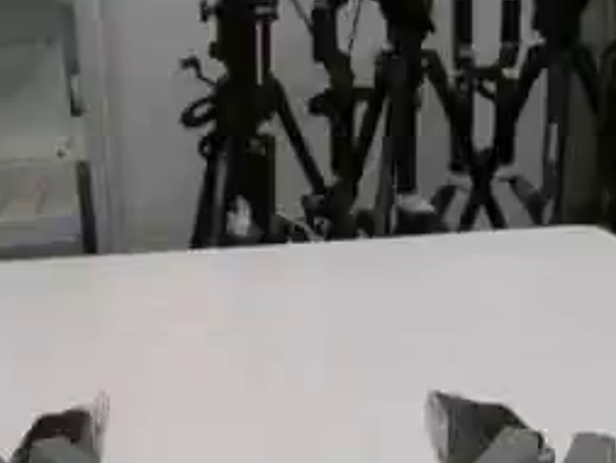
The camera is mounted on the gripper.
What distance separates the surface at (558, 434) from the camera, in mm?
440
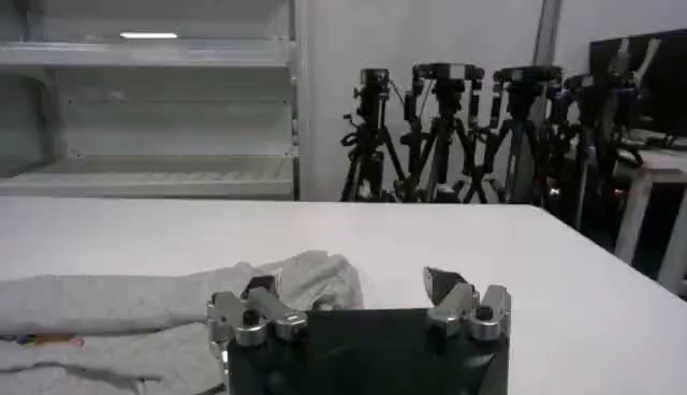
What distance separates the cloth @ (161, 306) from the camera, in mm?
362
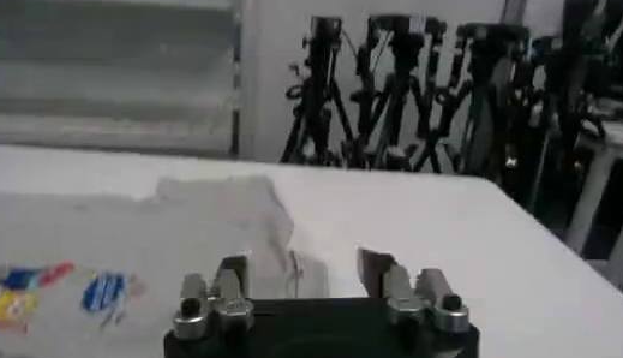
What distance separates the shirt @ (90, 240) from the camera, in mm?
444
